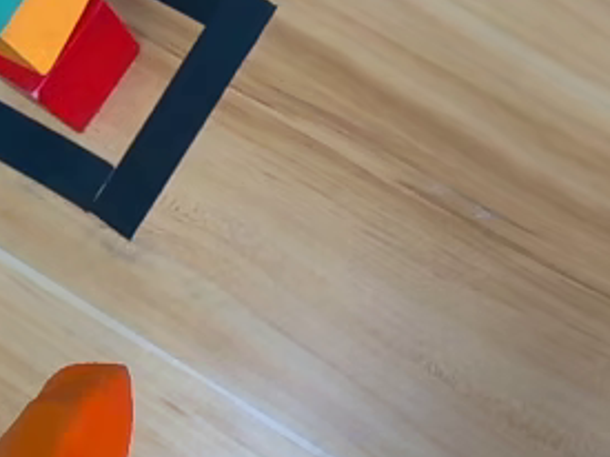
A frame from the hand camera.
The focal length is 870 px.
[request] Depth estimate for the point at <149, 360>, please. Measure in centimeters. Answer in a sentence.
[reply] I'd say 31.3 cm.
[request] I'd like the distance from the camera to the point at <515, 395>. Measure in centimeters. Tell me briefly.
[reply] Close to 29.2 cm.
[request] What's the distance from my viewpoint to the point at <342, 333>? Measure in centimeters. Answer in a sentence.
[reply] I'd say 30.5 cm.
[request] Checking: how far is the point at <422, 5> from my camera right now? Measure in centimeters. Answer in a sentence.
[reply] Its depth is about 32.7 cm.
[request] What's the spatial distance between the point at <149, 360> and the point at <515, 395>? Measure in centimeters. Tell me briefly.
[reply] approx 13.0 cm
[request] What depth does the camera see the point at <74, 254> at? Measure in centimeters. Answer in a sentence.
[reply] It's roughly 32.6 cm from the lens.
[request] If I'm looking through this camera, how far away is the point at <296, 109>? Measure in centimeters. Tell me briefly.
[reply] Depth: 32.6 cm.
[request] Estimate the camera's range to the point at <234, 282>. Measure in centimeters. Tell me briefly.
[reply] Estimated at 31.5 cm.
